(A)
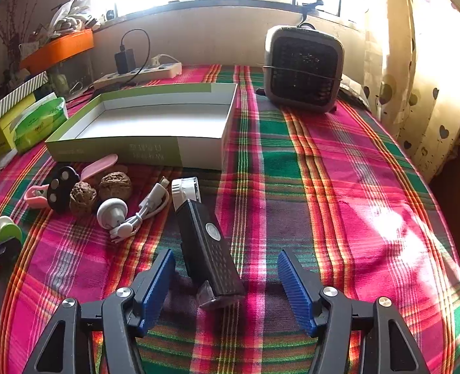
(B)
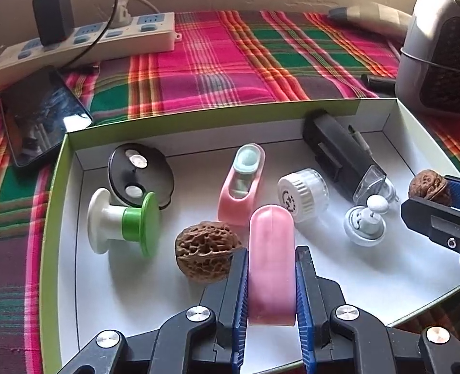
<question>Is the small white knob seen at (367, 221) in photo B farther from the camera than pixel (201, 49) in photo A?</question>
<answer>no</answer>
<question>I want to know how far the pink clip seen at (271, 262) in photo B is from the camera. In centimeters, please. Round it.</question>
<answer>approximately 11 centimeters</answer>
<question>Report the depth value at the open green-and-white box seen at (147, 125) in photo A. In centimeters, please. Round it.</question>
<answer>approximately 24 centimeters</answer>
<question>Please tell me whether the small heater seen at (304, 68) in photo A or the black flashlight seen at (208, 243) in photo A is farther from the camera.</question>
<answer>the small heater</answer>
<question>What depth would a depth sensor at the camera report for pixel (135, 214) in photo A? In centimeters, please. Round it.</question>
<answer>approximately 15 centimeters</answer>
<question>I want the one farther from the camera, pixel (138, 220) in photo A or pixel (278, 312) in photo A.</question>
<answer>pixel (138, 220) in photo A</answer>
